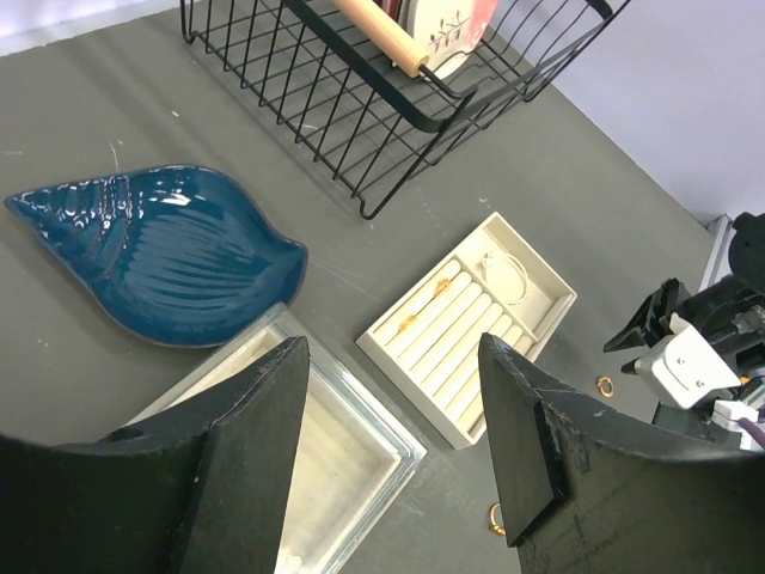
<question>Which vertical rule-of-thirds line is the pale wooden box at x=532, y=319 nearer to: left or right?</question>
<answer>right</answer>
<question>To keep the part of the pale wooden box at x=532, y=319 in the shot while discarding one half, right or left, which half goes?</question>
<answer>left</answer>
